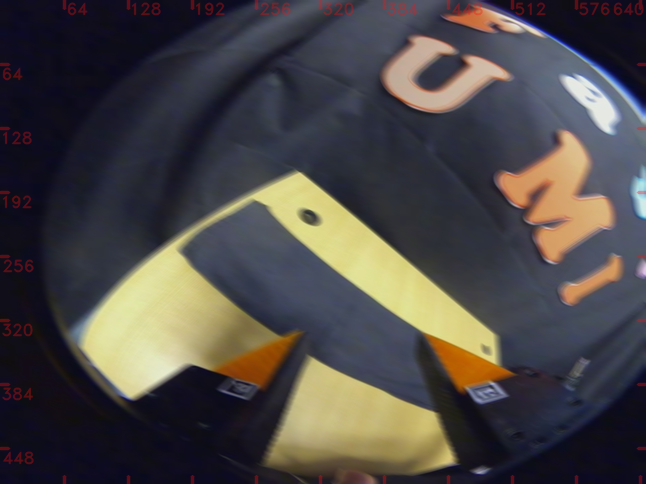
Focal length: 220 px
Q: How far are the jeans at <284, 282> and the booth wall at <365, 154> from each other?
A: 0.445m.
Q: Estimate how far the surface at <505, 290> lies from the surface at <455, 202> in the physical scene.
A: 0.412m.
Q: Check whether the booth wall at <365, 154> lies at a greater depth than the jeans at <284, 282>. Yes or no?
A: Yes.
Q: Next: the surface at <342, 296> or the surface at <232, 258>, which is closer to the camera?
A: The surface at <232, 258>.
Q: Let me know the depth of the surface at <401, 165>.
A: 0.518m.
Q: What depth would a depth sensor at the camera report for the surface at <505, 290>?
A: 0.518m.
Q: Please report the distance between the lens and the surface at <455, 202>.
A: 0.480m.
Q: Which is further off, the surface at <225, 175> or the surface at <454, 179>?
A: The surface at <225, 175>.
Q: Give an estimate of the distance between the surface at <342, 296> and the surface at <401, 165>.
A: 0.409m.
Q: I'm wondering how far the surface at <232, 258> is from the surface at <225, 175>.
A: 0.504m.
